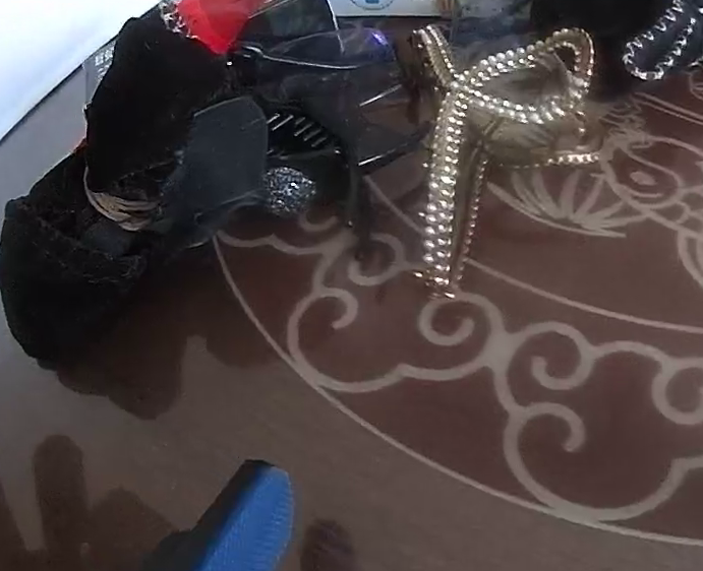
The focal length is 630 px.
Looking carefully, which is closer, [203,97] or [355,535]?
[355,535]

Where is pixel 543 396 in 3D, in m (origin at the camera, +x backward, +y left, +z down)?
(-0.130, -0.041, 0.024)

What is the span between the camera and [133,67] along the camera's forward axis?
0.491ft

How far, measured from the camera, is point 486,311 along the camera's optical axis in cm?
14.8

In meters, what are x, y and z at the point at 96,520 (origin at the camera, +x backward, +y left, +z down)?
(-0.146, 0.070, 0.058)

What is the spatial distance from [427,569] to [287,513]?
30mm

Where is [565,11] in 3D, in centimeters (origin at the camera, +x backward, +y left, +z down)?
(-16.7, -6.0, -8.3)

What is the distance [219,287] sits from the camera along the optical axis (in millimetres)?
183

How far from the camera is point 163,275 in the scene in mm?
194

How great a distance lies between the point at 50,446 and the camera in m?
0.166

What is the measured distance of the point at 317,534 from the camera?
4.98 inches

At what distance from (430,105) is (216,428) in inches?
4.98

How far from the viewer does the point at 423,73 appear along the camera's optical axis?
211 mm

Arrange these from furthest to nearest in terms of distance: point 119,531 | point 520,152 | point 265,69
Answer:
point 265,69
point 520,152
point 119,531

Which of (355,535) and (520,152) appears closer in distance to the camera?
(355,535)

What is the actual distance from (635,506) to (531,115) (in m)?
0.099

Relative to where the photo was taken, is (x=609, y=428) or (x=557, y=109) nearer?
(x=609, y=428)

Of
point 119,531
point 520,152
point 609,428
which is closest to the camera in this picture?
point 609,428

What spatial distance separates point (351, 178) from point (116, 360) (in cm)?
8.7

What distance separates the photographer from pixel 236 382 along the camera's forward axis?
0.158 meters

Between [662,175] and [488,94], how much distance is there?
0.180 feet

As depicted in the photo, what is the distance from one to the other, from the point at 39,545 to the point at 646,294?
173 mm

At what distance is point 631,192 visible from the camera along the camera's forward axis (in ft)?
0.519
